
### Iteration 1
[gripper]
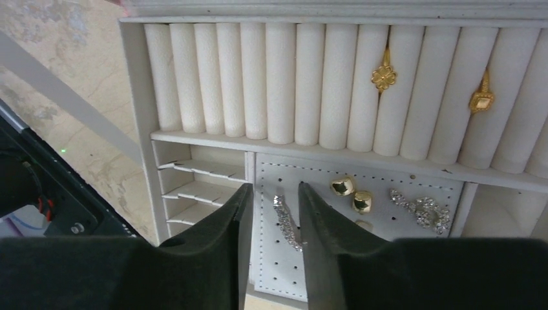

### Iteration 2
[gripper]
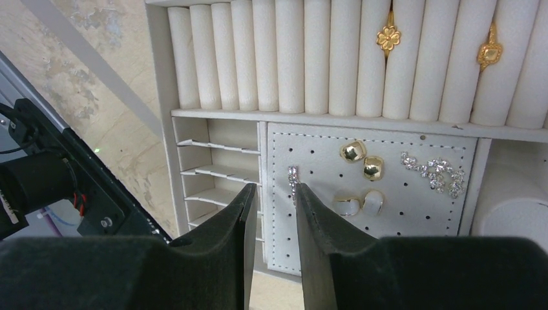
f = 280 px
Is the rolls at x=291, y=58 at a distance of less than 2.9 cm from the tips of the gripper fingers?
No.
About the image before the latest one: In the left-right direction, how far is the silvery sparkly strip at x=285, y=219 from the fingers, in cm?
Right 0.5 cm.
